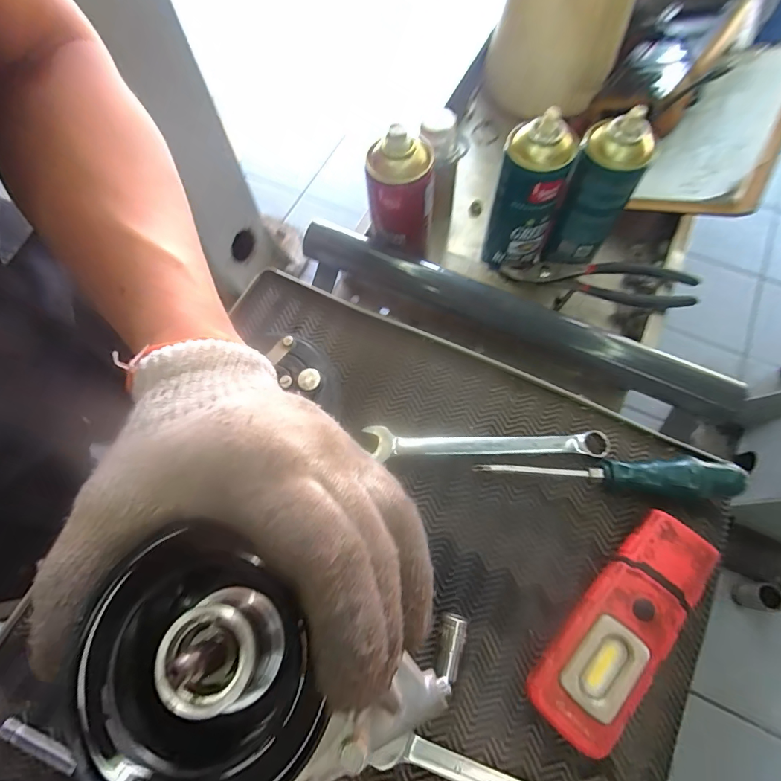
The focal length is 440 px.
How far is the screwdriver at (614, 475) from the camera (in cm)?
33.9
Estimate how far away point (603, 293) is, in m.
0.461
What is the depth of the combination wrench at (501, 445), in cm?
36.6
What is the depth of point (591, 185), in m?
0.415
